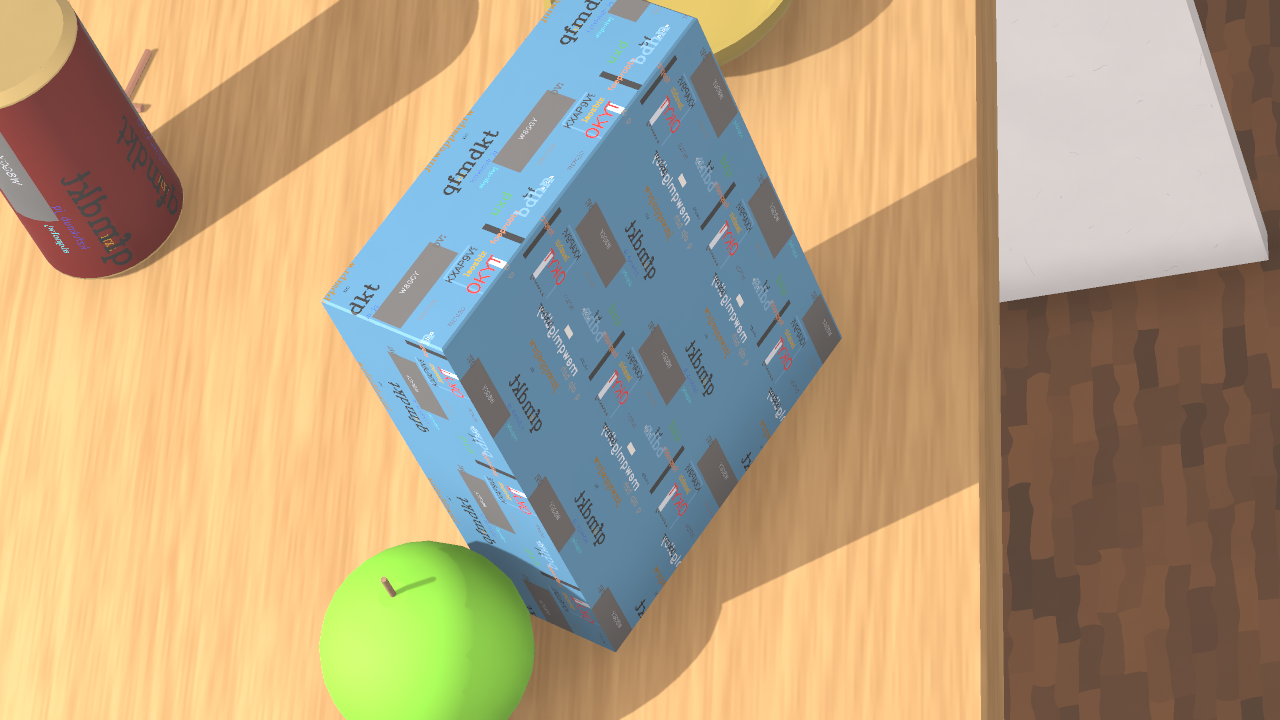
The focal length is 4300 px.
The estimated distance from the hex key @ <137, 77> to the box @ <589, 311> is 0.4 meters.
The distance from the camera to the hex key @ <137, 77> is 1.9 meters.
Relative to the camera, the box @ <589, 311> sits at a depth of 1.5 meters.
